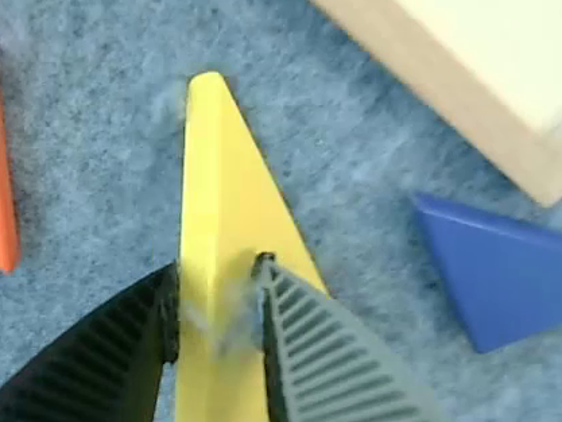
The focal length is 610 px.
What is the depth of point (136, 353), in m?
0.103
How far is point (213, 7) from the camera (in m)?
0.119
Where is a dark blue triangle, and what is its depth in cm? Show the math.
Pixel: (522, 274)
Opposite edges: (502, 346), (536, 225)
Size in pixels = √((536 − 502)² + (346 − 225)²) = 126 px
Actual size ≈ 3.1 cm
Depth = focal length × actual size ÷ size in pixels = 610 × 3.1 ÷ 126 = 15.0 cm
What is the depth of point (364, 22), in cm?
11.5
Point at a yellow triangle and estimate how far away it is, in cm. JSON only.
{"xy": [219, 178], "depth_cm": 12.1}
